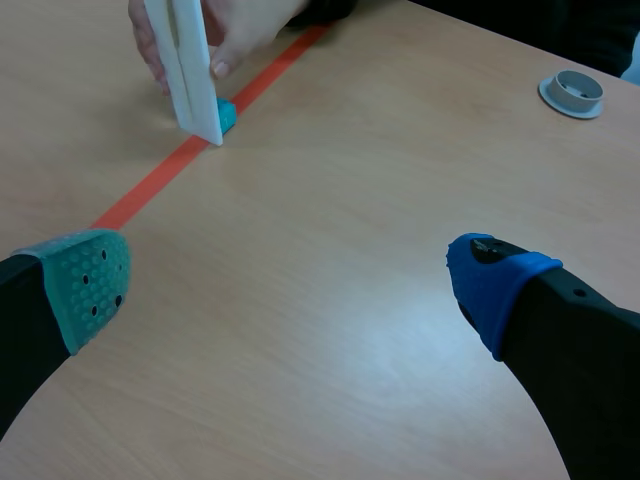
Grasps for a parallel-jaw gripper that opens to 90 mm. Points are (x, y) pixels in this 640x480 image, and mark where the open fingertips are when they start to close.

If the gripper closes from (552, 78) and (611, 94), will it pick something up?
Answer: No

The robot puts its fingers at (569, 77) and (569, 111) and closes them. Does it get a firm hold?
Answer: Yes

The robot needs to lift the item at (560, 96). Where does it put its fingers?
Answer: [[542, 78], [602, 111]]

